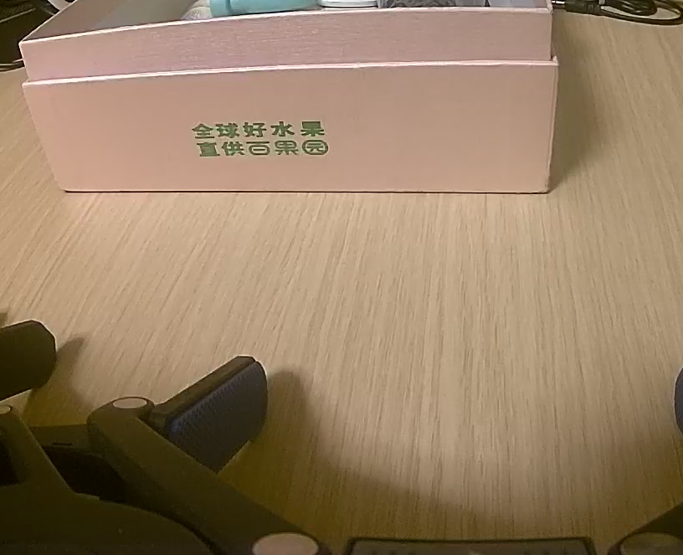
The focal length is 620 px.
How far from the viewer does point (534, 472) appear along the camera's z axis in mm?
136

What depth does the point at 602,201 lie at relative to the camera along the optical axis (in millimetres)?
204

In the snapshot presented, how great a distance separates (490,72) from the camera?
0.184 meters

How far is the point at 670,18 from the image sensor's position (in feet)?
1.060

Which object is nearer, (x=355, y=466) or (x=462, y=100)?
(x=355, y=466)

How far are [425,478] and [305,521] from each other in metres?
0.030

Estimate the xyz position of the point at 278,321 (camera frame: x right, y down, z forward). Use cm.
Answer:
(-1.9, 1.3, 18.3)

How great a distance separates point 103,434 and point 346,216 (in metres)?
0.141

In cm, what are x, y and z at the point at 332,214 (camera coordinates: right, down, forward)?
(-0.3, -2.1, 21.6)

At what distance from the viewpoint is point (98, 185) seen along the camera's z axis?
243 millimetres

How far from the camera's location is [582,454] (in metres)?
0.138

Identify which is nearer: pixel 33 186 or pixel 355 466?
pixel 355 466

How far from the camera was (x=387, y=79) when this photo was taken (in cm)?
19.2

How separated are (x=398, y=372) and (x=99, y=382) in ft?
0.289

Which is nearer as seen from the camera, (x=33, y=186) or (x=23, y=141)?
(x=33, y=186)

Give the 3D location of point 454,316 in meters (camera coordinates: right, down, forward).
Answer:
(0.032, 0.011, 0.175)

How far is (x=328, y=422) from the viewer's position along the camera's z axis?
0.512ft

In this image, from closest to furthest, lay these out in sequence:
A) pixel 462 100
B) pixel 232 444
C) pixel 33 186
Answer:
pixel 232 444
pixel 462 100
pixel 33 186

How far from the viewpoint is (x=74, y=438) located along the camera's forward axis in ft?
0.286

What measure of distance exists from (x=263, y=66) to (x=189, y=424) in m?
0.130

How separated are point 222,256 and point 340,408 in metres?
0.074

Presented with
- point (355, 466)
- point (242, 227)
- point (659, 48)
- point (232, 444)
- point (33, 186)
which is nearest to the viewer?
point (232, 444)

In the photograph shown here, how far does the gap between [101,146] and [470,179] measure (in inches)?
5.57
